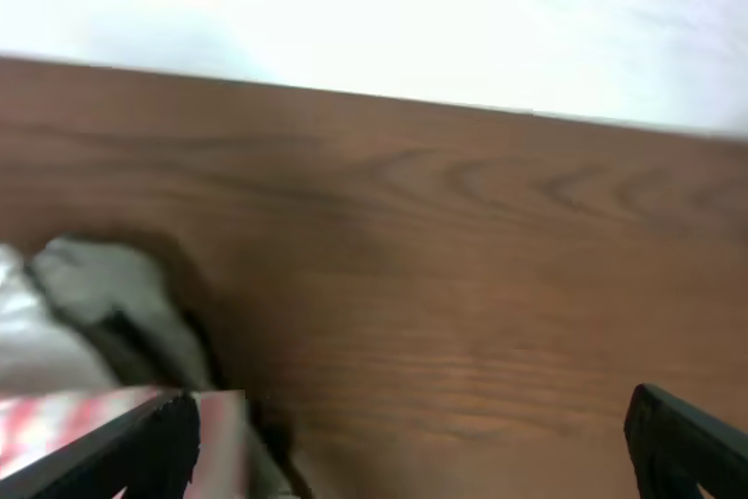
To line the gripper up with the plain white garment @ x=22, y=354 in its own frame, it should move 0.202m left and 0.081m down.
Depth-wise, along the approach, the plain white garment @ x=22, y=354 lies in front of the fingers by 0.116m.
